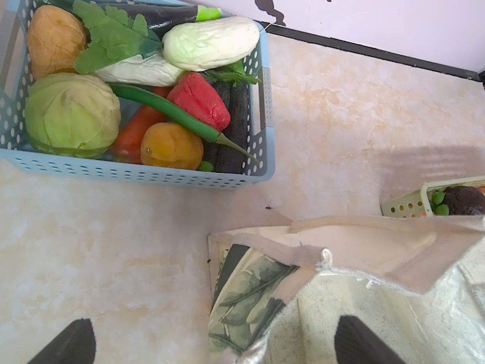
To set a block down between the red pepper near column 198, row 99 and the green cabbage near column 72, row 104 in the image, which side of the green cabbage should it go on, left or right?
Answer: Right.
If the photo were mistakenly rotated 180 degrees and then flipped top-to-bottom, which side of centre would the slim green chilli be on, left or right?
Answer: Right.
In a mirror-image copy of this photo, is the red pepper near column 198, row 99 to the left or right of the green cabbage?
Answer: Left.
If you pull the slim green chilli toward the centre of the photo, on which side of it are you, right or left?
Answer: Right.
